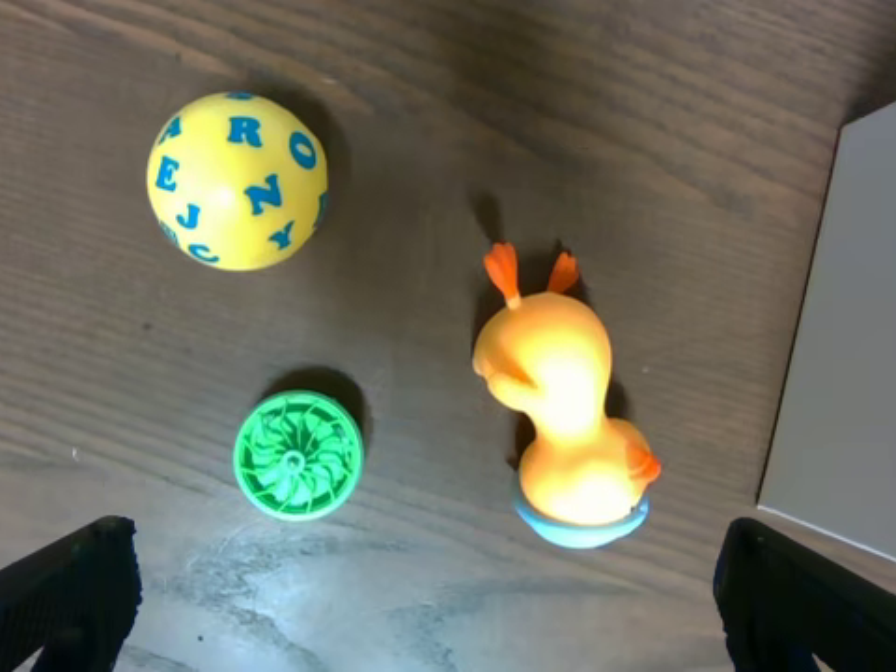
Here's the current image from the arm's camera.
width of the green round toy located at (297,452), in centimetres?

I'd estimate 5.1 centimetres.

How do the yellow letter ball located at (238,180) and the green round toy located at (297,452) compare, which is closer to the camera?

The yellow letter ball is in front.

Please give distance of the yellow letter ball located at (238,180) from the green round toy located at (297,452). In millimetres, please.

Around 106 millimetres, point to point.

